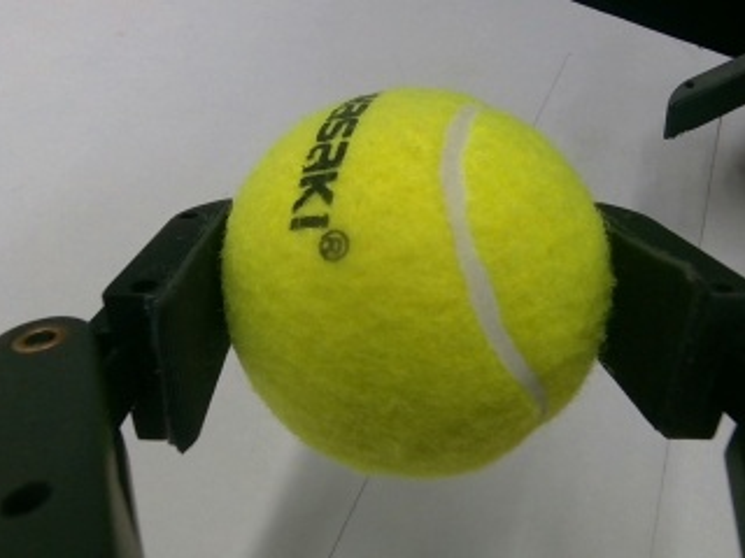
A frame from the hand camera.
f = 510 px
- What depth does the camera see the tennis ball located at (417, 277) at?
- About 7.1 centimetres.
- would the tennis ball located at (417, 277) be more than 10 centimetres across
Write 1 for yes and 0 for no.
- 0
